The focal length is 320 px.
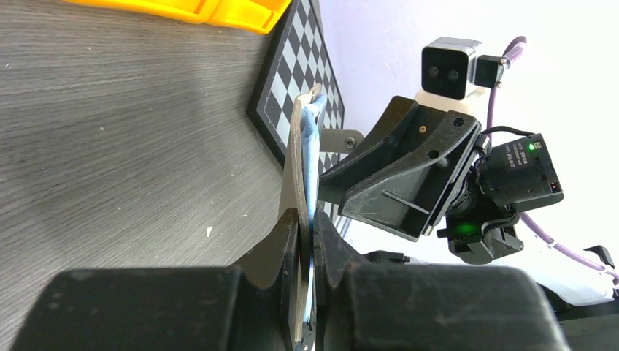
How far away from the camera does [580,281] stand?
384 millimetres

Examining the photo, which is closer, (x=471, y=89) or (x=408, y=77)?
(x=471, y=89)

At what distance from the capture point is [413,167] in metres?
0.213

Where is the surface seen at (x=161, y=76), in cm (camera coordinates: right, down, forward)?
(-11.8, -8.0, 25.1)

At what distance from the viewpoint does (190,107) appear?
11.09 inches

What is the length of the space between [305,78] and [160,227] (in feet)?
1.133

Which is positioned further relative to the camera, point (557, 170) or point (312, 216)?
point (557, 170)

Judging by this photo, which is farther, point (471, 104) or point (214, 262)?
point (214, 262)

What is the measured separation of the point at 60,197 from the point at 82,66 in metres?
0.080

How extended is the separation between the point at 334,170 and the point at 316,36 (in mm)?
433

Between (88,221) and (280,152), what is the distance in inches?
9.87

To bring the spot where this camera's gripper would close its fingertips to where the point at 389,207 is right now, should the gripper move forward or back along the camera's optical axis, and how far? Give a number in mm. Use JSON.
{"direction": "forward", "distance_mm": 73}

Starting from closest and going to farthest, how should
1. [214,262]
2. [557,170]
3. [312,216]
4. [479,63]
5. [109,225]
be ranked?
[312,216]
[109,225]
[479,63]
[214,262]
[557,170]

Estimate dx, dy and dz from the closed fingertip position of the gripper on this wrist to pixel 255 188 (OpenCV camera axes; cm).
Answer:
(-6.2, -0.4, 23.2)

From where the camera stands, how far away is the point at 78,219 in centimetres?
18.5

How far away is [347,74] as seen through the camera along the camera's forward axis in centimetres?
73.0

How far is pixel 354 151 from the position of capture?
0.235 meters

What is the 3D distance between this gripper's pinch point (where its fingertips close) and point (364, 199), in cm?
6.7

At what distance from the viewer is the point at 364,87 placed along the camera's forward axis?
2.393ft

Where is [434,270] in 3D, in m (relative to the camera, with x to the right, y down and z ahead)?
(0.013, 0.010, 0.034)

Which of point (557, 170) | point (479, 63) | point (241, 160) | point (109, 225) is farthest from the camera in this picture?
point (557, 170)

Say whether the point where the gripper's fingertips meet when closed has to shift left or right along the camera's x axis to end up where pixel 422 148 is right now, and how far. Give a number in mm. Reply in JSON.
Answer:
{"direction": "right", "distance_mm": 83}

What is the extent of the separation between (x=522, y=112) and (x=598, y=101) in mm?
129

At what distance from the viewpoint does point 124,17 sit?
221mm

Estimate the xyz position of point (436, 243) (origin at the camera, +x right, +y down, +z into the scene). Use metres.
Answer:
(0.330, 0.174, 0.820)

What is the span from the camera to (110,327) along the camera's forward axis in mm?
30

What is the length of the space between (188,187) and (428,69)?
0.748 ft
